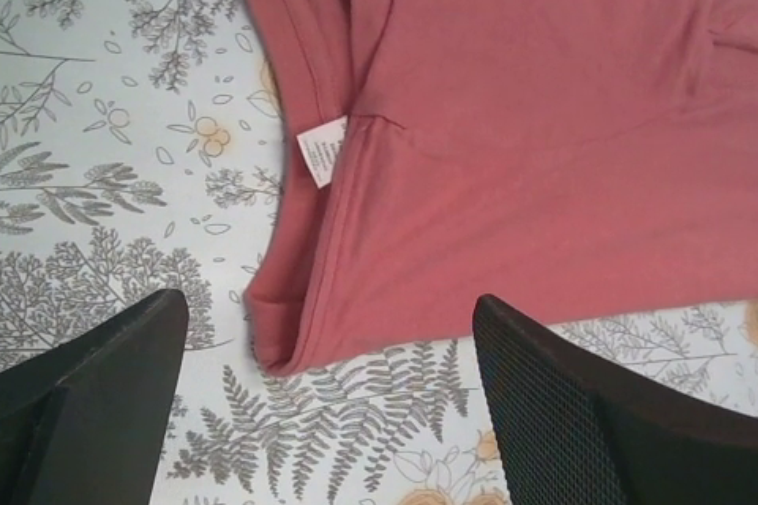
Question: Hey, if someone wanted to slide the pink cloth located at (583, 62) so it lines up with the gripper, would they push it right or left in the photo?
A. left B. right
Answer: A

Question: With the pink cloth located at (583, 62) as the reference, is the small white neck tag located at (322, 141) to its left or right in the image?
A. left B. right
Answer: A

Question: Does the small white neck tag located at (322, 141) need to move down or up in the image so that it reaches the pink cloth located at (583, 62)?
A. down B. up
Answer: B

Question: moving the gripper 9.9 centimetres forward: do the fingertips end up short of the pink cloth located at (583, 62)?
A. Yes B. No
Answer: A

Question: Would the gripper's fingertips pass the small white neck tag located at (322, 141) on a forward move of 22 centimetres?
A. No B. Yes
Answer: B

